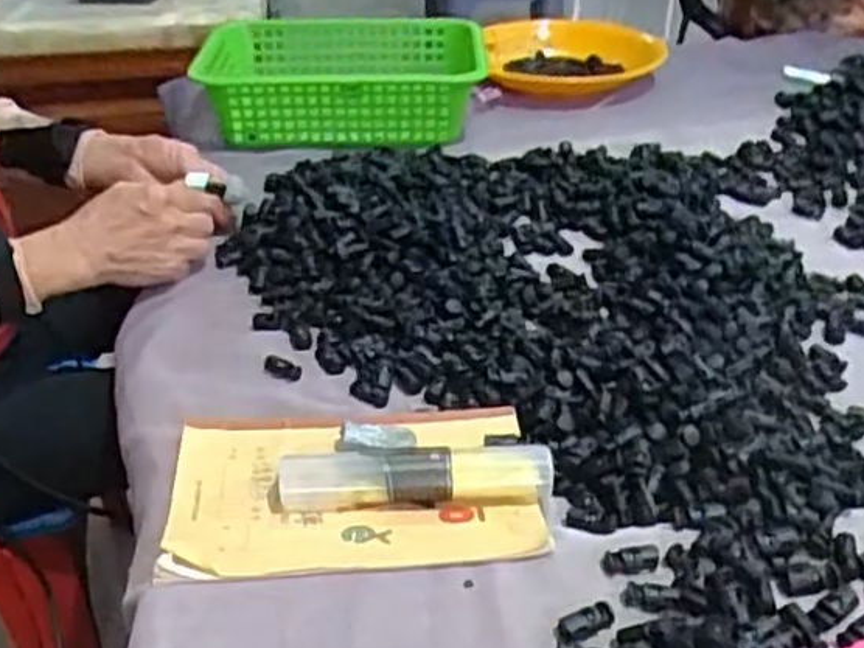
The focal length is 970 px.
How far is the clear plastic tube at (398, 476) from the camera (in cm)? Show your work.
Opposite edges: (275, 485), (554, 473)
Real size ≈ 16.0 cm
Apparent size = sqrt((554 - 275)^2 + (485 - 473)^2) = 279 px
Distance from the camera = focal length * real size / apparent size = 970 * 16.0 / 279 = 55.6 cm
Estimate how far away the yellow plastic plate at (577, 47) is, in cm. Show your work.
Opposite edges: (485, 57), (667, 57)
Real size ≈ 22.2 cm
Apparent size = 667 - 485 = 182 px
Distance from the camera = focal length * real size / apparent size = 970 * 22.2 / 182 = 118.3 cm
